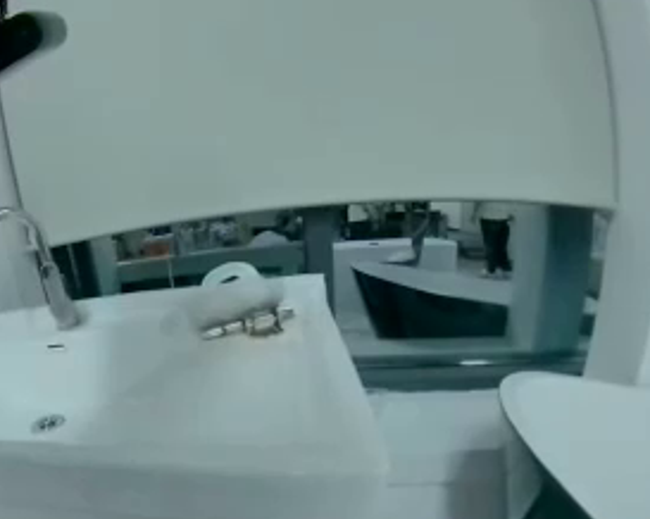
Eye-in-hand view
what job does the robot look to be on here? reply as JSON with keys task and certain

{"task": "possibly cleaning or handling items around a sink", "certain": false}

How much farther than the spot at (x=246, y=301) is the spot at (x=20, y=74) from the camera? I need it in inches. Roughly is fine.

7 inches

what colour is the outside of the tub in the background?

The outside of the tub is dark, close to black.

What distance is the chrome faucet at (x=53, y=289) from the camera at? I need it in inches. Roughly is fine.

20 inches

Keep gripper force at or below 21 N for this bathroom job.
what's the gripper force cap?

21 N max

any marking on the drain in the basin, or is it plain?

The drain has small dark openings in it.

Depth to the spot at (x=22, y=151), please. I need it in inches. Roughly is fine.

29 inches

